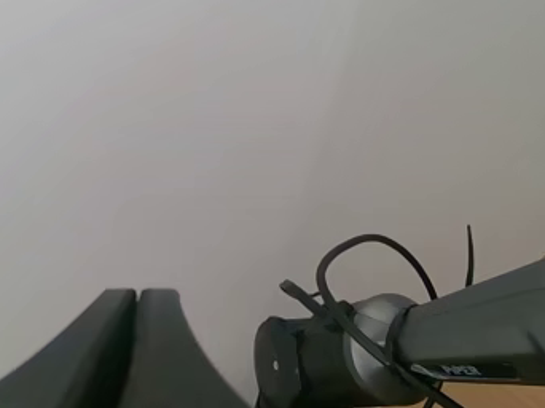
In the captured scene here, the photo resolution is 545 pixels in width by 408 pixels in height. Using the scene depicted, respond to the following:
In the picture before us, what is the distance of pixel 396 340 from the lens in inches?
14.01

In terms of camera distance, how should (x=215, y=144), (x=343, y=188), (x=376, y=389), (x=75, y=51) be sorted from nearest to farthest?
1. (x=376, y=389)
2. (x=75, y=51)
3. (x=215, y=144)
4. (x=343, y=188)

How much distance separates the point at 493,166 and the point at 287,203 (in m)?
0.222

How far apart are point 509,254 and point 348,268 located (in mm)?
192

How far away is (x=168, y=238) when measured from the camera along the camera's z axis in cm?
49.6

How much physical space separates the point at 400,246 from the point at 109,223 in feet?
0.861

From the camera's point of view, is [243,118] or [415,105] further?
[415,105]

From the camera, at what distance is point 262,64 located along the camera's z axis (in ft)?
1.593

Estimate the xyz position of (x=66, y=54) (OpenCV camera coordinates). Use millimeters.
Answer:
(-145, -104, 416)

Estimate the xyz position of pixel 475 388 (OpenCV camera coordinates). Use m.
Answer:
(0.188, 0.171, 0.614)

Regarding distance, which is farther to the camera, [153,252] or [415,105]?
[415,105]

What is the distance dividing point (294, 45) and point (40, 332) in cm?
30.1

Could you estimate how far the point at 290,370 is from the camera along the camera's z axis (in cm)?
39.2

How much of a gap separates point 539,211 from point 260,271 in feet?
1.031

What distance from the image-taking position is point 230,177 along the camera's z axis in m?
0.504

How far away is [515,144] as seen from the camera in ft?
2.061

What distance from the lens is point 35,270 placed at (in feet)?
1.492

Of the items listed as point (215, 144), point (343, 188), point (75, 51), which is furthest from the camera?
point (343, 188)

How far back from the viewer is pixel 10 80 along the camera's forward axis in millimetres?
405

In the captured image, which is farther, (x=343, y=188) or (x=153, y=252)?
(x=343, y=188)

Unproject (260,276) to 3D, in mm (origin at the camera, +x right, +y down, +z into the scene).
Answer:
(-12, 62, 545)

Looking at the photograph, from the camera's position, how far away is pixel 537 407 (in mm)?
571

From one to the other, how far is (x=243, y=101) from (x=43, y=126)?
155mm
